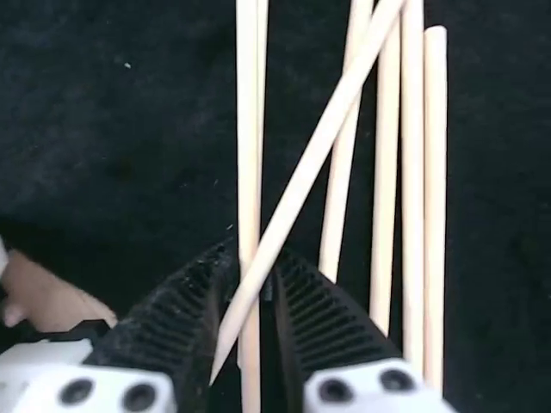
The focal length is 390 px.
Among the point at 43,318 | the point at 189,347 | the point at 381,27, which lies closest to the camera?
the point at 189,347

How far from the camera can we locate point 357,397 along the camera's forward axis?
7.3 centimetres

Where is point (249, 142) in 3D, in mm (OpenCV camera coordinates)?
(-6, -18, 117)

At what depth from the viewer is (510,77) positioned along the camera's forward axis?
0.359 feet

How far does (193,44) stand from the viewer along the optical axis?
11.8 cm

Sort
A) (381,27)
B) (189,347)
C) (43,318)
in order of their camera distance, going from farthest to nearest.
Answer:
(43,318) → (381,27) → (189,347)

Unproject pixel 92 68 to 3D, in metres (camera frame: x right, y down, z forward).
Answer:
(-0.055, -0.041, 0.123)

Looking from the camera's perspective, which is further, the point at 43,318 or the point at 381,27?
the point at 43,318

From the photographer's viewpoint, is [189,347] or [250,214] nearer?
[189,347]

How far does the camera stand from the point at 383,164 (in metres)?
0.115

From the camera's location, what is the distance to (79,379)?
0.244 ft

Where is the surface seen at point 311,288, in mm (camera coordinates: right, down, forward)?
(11, 23, 104)

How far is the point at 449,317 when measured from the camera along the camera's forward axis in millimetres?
121

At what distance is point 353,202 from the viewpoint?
0.119 metres

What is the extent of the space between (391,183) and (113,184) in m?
0.088

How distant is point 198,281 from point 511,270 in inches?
3.62

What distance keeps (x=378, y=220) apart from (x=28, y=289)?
0.396 feet

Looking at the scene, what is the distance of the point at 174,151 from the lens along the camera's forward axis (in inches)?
4.86

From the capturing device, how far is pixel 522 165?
11.2cm

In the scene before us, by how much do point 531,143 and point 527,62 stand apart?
0.074ft

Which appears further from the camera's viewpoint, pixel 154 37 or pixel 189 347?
pixel 154 37

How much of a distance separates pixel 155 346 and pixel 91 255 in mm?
58
